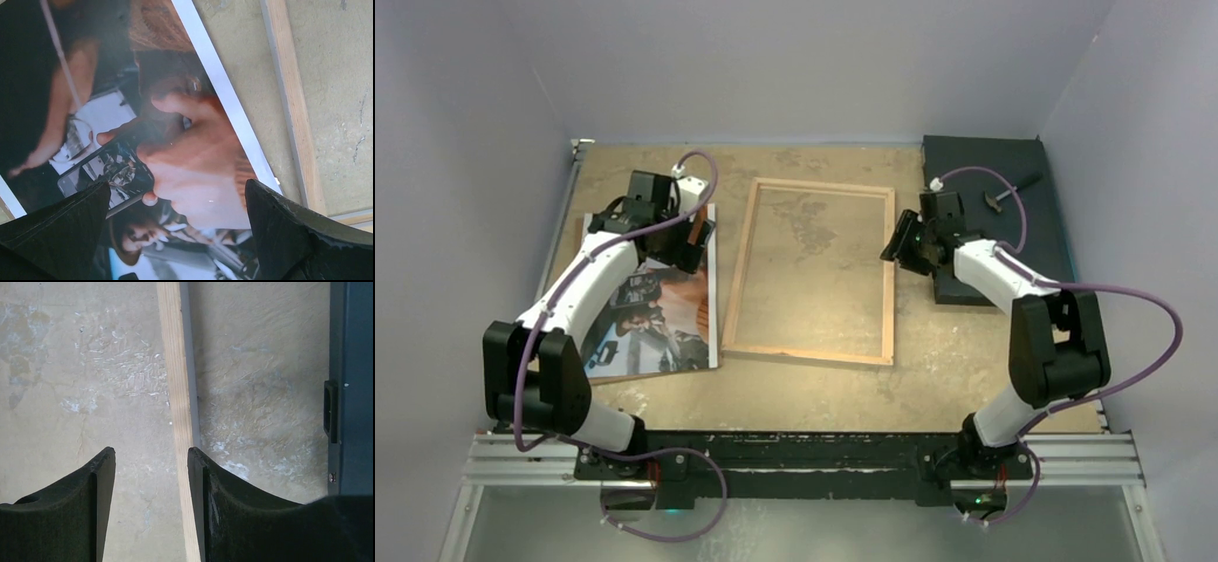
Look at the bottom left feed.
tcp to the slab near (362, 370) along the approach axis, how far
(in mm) Close to 9 mm.
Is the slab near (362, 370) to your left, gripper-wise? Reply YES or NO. NO
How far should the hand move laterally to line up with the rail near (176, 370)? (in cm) Should be 1.7 cm to the right.
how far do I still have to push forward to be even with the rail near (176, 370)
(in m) The rail near (176, 370) is 0.054 m ahead.
